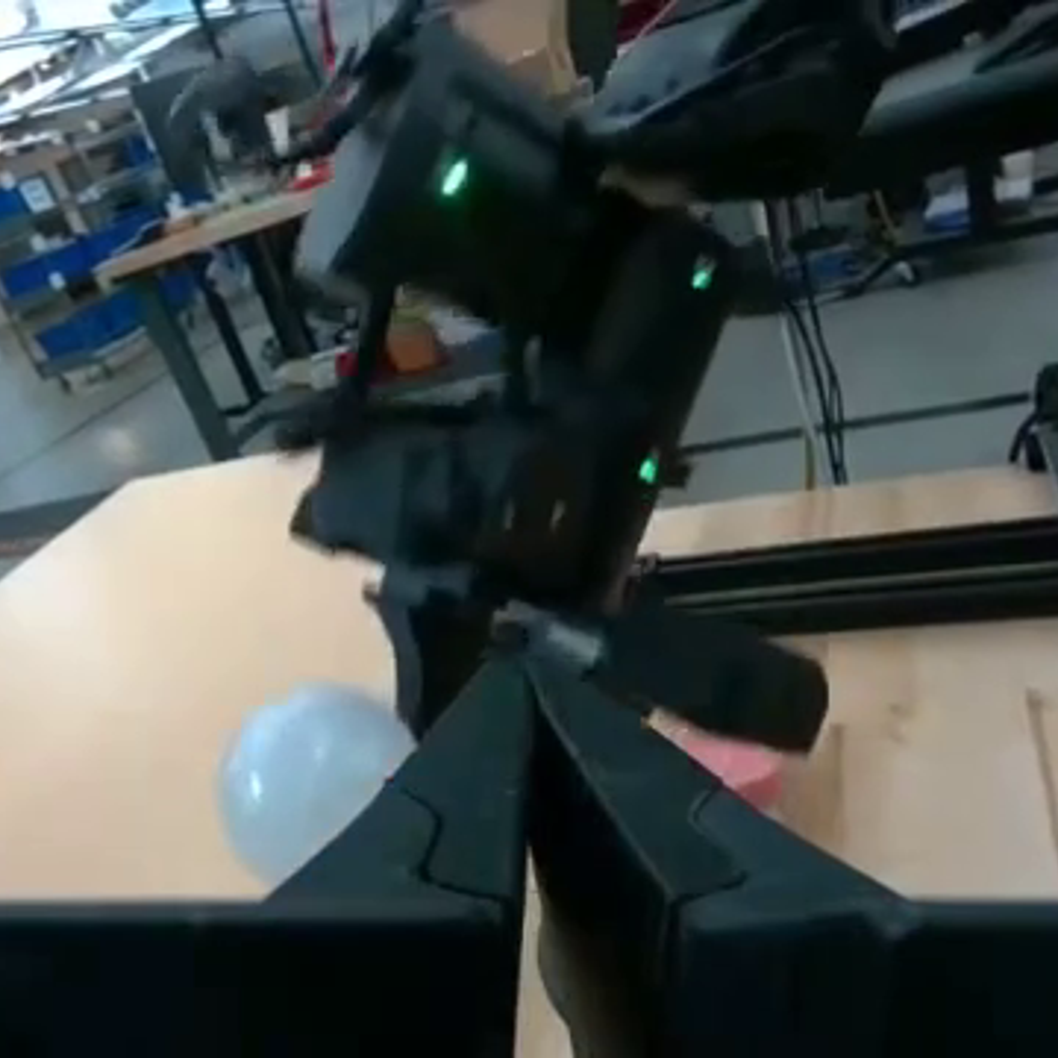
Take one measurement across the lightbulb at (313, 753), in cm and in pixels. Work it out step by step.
Real span ≈ 6.5 cm
Endpoints: (230, 837), (375, 692)
Apparent span = √((375 − 230)² + (837 − 692)²) = 205 px
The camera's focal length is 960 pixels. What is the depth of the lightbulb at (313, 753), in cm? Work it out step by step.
Depth = focal length × real span ÷ apparent span = 960 × 6.5 ÷ 205 = 30.4 cm
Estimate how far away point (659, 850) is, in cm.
6.4
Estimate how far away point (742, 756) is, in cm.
43.6
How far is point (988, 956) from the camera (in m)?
0.035
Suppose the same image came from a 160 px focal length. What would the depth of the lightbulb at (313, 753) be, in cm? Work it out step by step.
Depth = focal length × real span ÷ apparent span = 160 × 6.5 ÷ 205 = 5.1 cm
